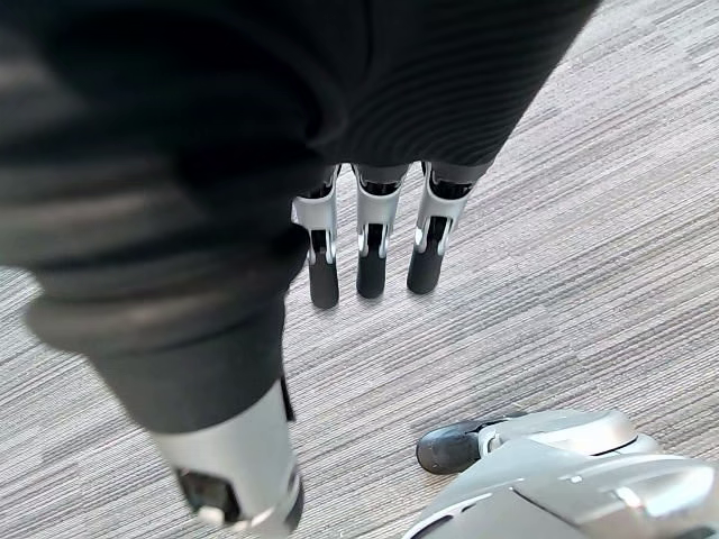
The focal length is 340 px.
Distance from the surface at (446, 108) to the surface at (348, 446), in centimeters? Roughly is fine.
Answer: about 59 centimeters
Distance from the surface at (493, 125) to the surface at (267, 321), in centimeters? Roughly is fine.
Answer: about 7 centimeters
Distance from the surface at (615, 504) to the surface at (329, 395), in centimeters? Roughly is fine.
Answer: about 49 centimeters
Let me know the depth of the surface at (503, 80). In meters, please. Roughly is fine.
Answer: about 0.06 meters
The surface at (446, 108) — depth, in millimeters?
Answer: about 67 millimeters
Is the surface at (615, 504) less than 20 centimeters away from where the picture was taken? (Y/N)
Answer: Y
